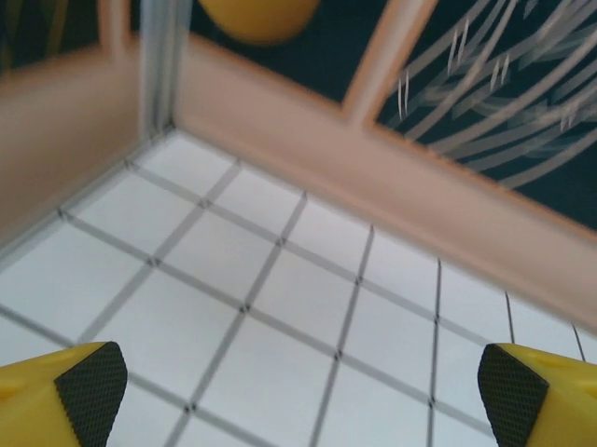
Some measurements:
Question: Which is closer: the point at (457, 194), the point at (29, 307)?
Answer: The point at (29, 307).

Question: When you look at this picture and think about how far things are from the camera, which would you say is nearer, the point at (487, 321) or the point at (556, 370)?
Answer: The point at (556, 370).

Question: am i right that the point at (282, 229) is further from camera than the point at (171, 357)
(yes/no)
Answer: Yes.

Question: how far apart the point at (29, 307) and the point at (556, 370)
Answer: 34.7 centimeters.

